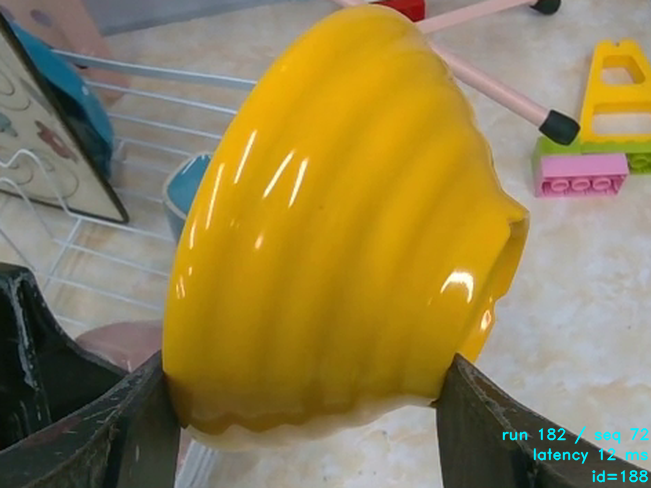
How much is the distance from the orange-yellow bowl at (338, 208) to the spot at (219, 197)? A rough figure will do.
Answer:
~2 centimetres.
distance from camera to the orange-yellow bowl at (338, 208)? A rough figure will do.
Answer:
~11 centimetres.
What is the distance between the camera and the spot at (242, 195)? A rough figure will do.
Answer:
~11 centimetres.
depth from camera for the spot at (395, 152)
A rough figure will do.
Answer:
~12 centimetres.
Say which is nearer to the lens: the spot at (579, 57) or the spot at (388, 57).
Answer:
The spot at (388, 57).
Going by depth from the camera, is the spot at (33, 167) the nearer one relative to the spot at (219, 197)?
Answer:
No.
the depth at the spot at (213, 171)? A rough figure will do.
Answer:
~11 centimetres.
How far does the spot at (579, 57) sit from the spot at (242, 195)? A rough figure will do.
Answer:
~53 centimetres.
